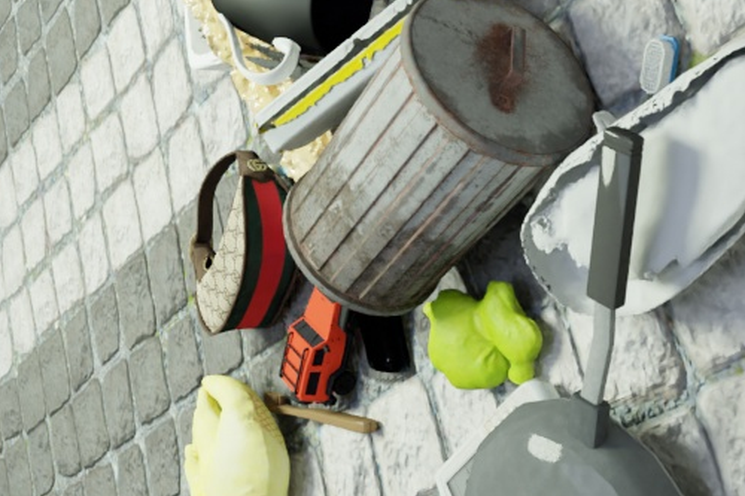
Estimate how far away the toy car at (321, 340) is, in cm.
105.7
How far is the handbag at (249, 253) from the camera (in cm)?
116.8
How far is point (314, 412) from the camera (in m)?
1.087
